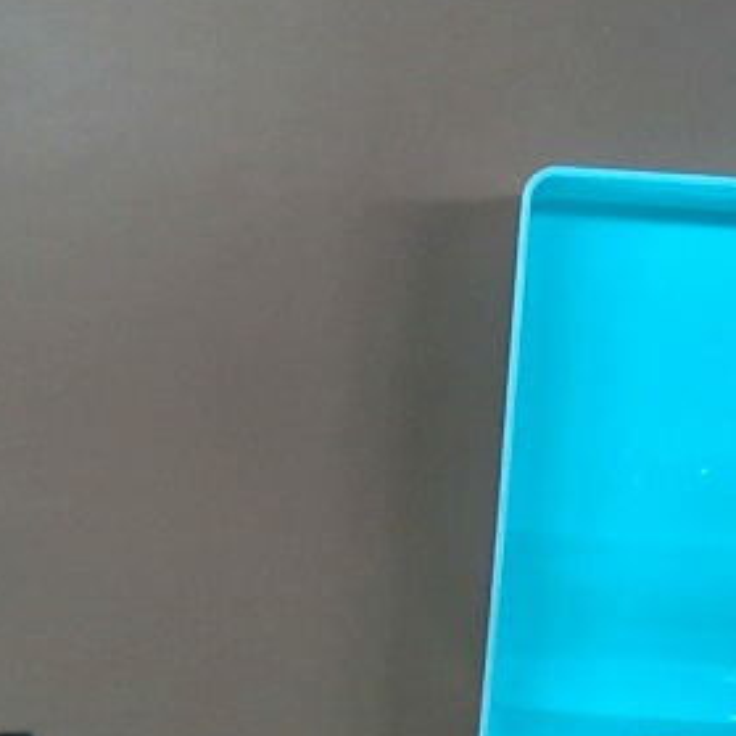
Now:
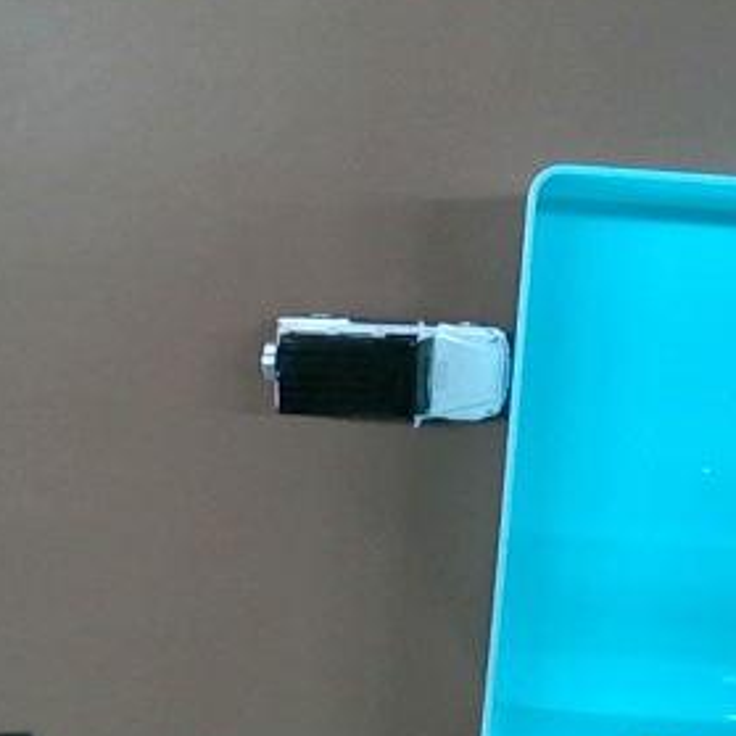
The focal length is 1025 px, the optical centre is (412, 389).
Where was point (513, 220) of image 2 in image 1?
[508, 221]
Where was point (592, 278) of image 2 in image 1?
[589, 279]
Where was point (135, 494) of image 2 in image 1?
[133, 496]
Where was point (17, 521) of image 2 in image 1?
[15, 522]
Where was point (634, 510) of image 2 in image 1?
[632, 511]
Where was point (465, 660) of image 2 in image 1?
[463, 661]
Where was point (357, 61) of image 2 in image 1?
[353, 63]
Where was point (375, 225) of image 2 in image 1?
[372, 227]
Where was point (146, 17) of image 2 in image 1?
[143, 19]
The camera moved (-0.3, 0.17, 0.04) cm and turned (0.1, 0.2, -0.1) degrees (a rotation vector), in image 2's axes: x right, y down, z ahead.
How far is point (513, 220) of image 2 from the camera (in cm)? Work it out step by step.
Match in image 1: (508, 221)
Lens distortion: small
Corrected for the turn = (508, 221) rotated by (-0.1, -0.2, 0.1) degrees = (505, 223)
Parallax in x = 505 - 513 = -8 px, too small to triangulate
Depth ≈ 55.6 cm
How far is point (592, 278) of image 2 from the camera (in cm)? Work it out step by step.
Match in image 1: (589, 279)
Lens distortion: small
Corrected for the turn = (589, 279) rotated by (-0.1, -0.2, 0.1) degrees = (585, 281)
Parallax in x = 585 - 592 = -7 px, too small to triangulate
Depth ≈ 56.0 cm
